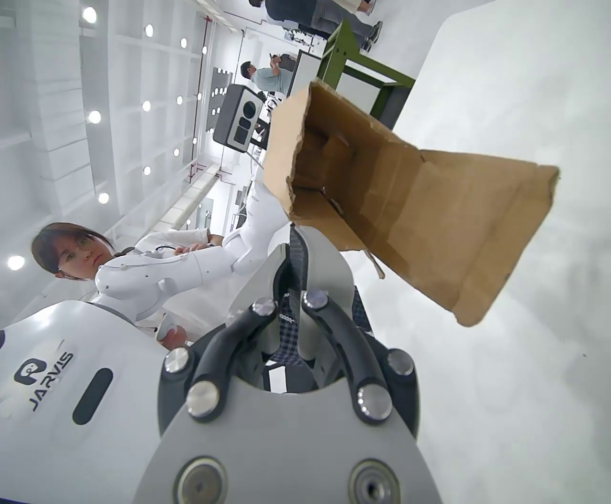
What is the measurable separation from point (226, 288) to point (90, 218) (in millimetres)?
4720

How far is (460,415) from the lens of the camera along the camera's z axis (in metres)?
0.256

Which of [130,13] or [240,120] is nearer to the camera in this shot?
[240,120]

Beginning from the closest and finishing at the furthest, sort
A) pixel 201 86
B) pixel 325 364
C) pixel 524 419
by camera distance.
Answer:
1. pixel 325 364
2. pixel 524 419
3. pixel 201 86

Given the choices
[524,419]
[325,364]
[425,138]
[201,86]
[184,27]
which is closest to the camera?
[325,364]

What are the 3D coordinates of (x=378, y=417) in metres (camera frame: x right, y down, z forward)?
(0.019, 0.044, 0.053)

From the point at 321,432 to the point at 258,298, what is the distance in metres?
0.050

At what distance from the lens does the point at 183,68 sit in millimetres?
5115

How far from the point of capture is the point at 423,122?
17.45 inches

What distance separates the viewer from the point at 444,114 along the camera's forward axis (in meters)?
0.391

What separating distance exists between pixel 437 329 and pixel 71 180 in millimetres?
5098

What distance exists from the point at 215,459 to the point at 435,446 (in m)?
0.380

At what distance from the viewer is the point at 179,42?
475.3 centimetres

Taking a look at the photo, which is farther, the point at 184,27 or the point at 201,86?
the point at 201,86

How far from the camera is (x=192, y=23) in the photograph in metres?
4.880

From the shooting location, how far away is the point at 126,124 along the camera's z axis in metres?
4.079

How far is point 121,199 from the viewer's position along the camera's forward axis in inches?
175.62

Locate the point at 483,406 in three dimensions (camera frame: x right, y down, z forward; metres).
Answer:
(0.209, 0.191, 0.233)

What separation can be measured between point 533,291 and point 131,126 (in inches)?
225.06

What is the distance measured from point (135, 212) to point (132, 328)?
555.7cm

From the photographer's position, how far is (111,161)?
393.8cm

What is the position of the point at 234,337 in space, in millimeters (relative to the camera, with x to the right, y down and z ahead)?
(-22, 33, 74)

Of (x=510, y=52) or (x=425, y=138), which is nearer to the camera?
(x=510, y=52)
